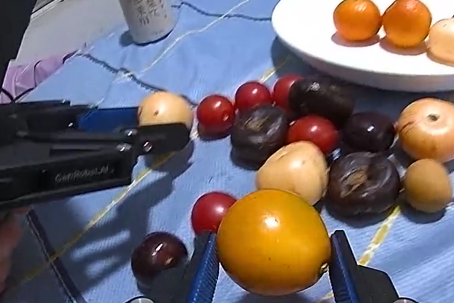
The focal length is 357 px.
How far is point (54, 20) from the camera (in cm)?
112.6
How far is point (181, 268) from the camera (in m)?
0.098
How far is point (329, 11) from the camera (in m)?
0.371
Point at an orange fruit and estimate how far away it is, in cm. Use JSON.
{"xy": [272, 241], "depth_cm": 10.9}
